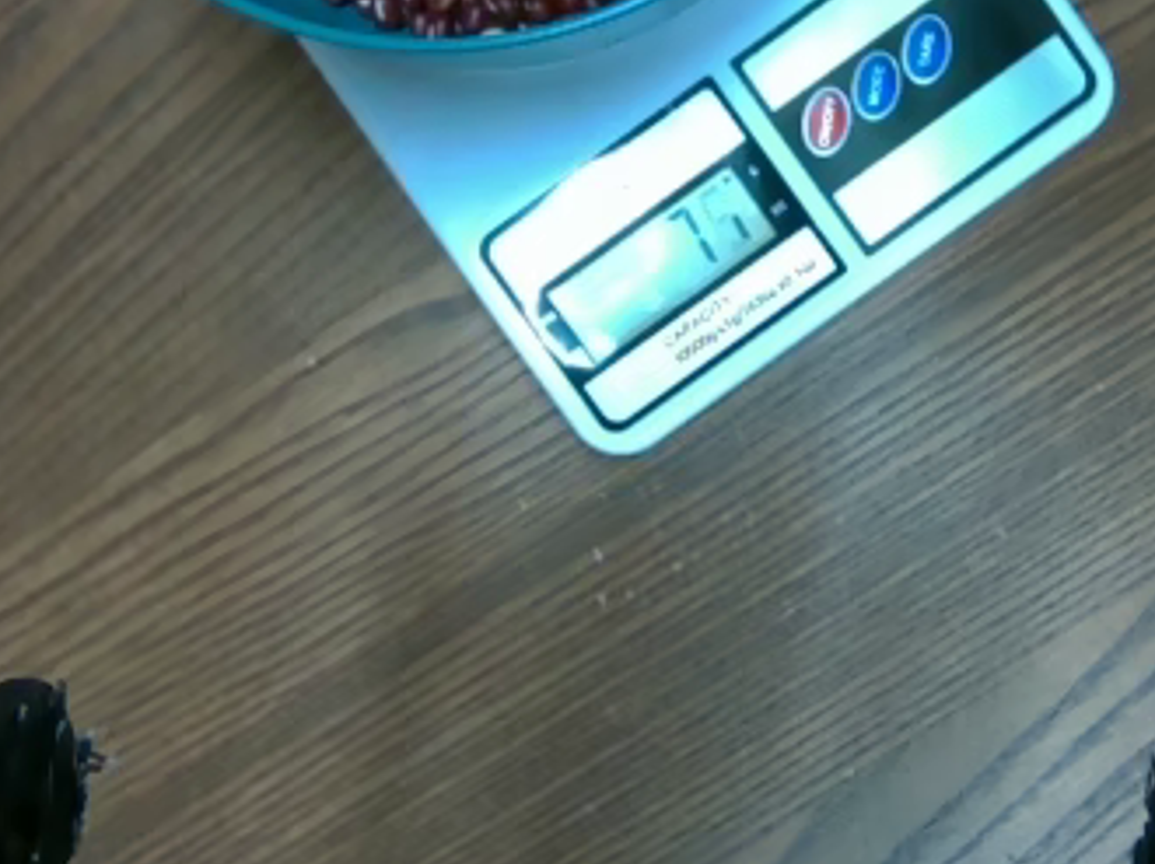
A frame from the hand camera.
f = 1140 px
(1) Do you know how wide the display seen at x=712, y=232 is (cm)? Round it.
Solution: 2 centimeters
(2) how long is the display seen at x=712, y=232
(Unit: cm) Round it.
Solution: 5 centimeters
(3) depth from camera for the display seen at x=712, y=232
(Unit: cm) Round it.
Solution: 27 centimeters
